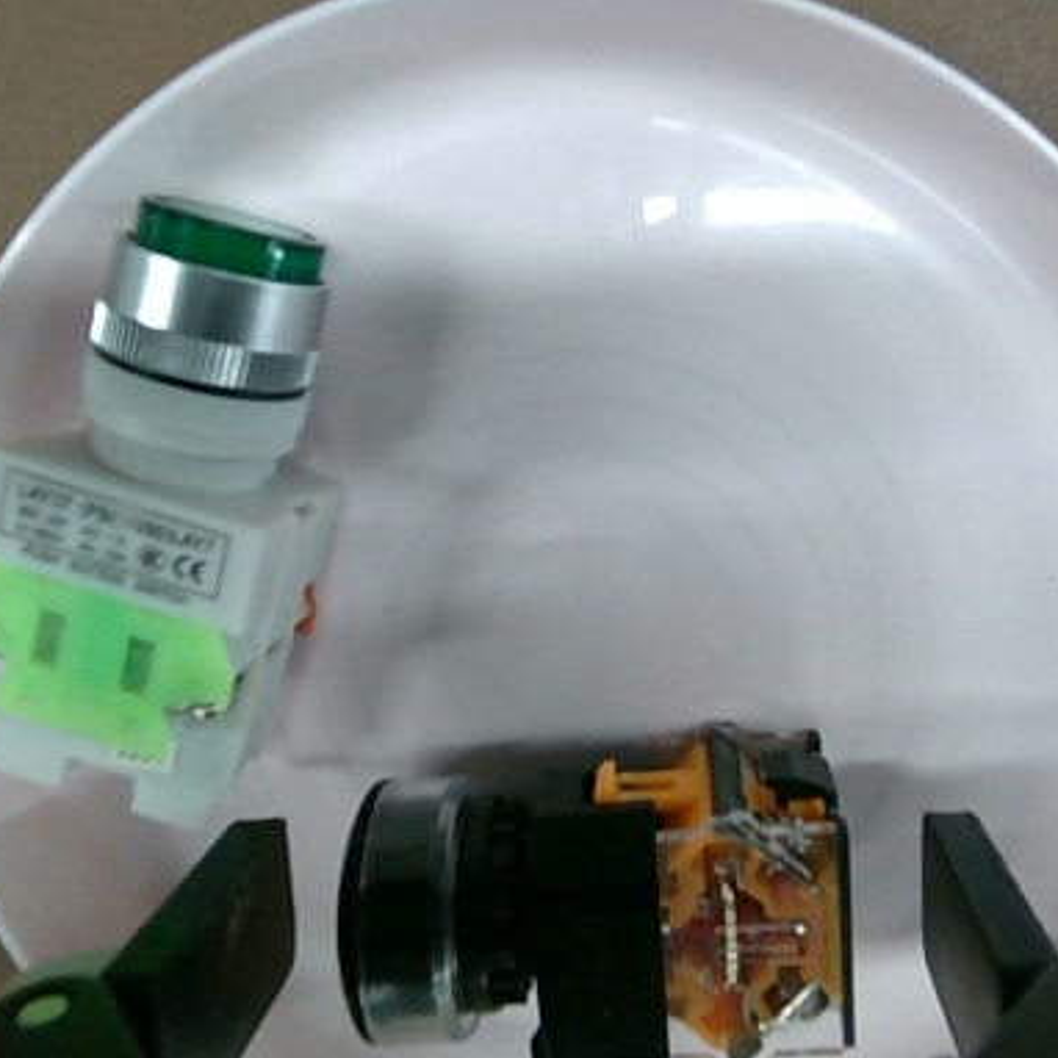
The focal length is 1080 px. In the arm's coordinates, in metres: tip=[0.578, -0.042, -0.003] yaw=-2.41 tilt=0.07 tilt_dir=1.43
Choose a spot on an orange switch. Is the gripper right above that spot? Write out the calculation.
Orange switch: pixel (602, 915)
Going straight down, the gripper lands at: (605, 834)
Error right in the picture ~ 0.003 m
Error up in the picture ~ 0.002 m
Picture right, in the arm's axes = (cos(yaw), sin(yaw)) = (cos(-2.41), sin(-2.41)) = (-0.744, -0.668)
Picture up, in the arm's axes = (-sin(yaw), cos(yaw)) = (0.668, -0.744)
Move = error right * picture right + error up * picture up = 0.003 * (-0.744, -0.668) + 0.002 * (0.668, -0.744) = (-0.001, -0.003) m
New position = tip + move = (0.578, -0.042) + (-0.001, -0.003) = (0.577, -0.045) m
Distance to move = sqrt((-0.001)**2 + (-0.003)**2) = 0.003 m
Lined up (within 0.02 m)? 0.003 < 0.02, so yes
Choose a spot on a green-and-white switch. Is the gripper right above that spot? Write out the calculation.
Green-and-white switch: pixel (159, 524)
Going straight down, the gripper lands at: (605, 834)
Error right in the picture ~ -0.051 m
Error up in the picture ~ 0.055 m
Picture right, in the arm's axes = (cos(yaw), sin(yaw)) = (cos(-2.41), sin(-2.41)) = (-0.744, -0.668)
Picture up, in the arm's axes = (-sin(yaw), cos(yaw)) = (0.668, -0.744)
Move = error right * picture right + error up * picture up = -0.051 * (-0.744, -0.668) + 0.055 * (0.668, -0.744) = (0.075, -0.007) m
New position = tip + move = (0.578, -0.042) + (0.075, -0.007) = (0.653, -0.049) m
Distance to move = sqrt(0.075**2 + (-0.007)**2) = 0.075 m
Lined up (within 0.02 m)? 0.075 >= 0.02, so no
